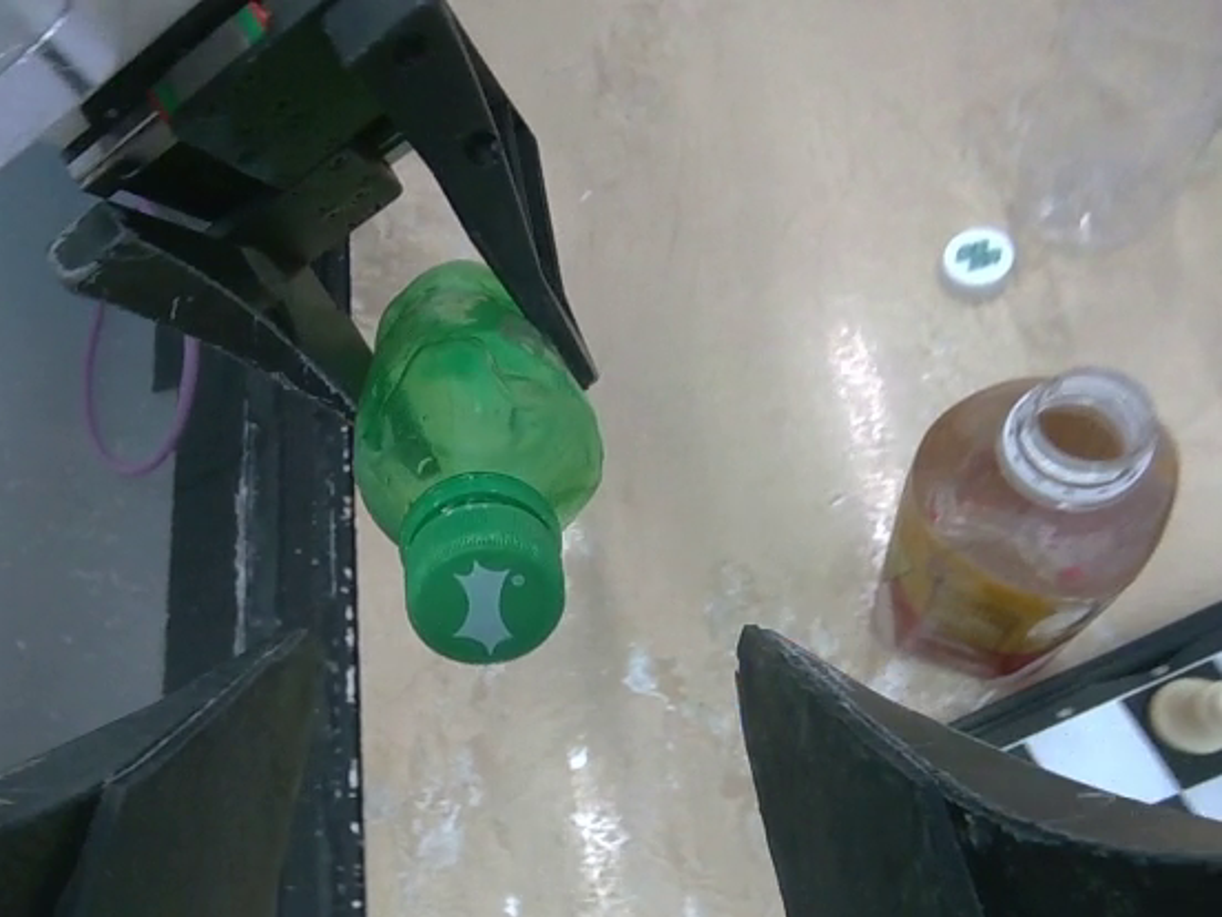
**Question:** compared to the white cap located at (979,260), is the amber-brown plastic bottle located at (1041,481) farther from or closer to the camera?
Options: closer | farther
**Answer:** closer

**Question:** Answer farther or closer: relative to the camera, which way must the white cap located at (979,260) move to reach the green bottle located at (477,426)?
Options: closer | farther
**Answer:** closer

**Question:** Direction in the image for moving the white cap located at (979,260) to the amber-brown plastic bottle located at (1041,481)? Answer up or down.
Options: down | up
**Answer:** down

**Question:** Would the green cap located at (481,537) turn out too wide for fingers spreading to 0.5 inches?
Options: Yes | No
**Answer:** Yes

